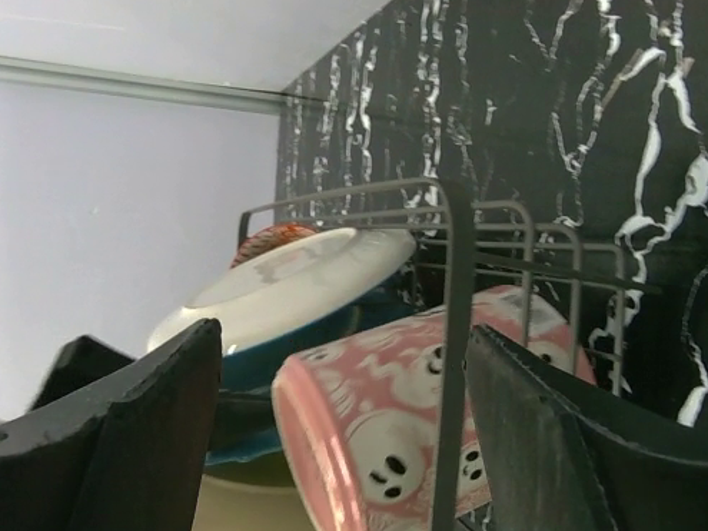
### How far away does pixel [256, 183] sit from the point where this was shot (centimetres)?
Pixel [256, 183] sits about 92.3 centimetres away.

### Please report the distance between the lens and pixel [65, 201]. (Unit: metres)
That's 0.827 metres.

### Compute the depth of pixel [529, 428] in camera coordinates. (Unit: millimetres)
96 millimetres.

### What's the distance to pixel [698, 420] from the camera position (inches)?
Looks like 8.8 inches.

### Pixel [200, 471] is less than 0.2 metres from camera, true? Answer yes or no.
yes

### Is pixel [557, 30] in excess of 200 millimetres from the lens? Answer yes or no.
yes

